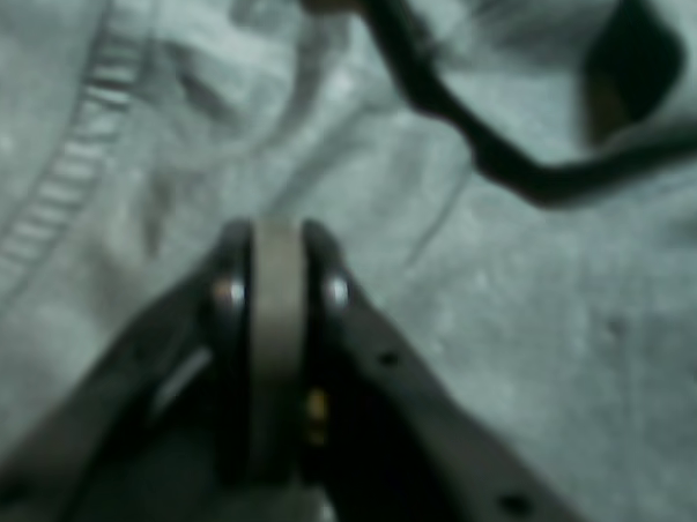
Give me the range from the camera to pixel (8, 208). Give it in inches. 4.8 inches
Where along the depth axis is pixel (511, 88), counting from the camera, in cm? 15.8 centimetres
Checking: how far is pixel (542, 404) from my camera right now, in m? 0.147 metres
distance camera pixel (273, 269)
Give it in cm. 9.8 centimetres
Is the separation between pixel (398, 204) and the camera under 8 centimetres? no
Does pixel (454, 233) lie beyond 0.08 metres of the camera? yes
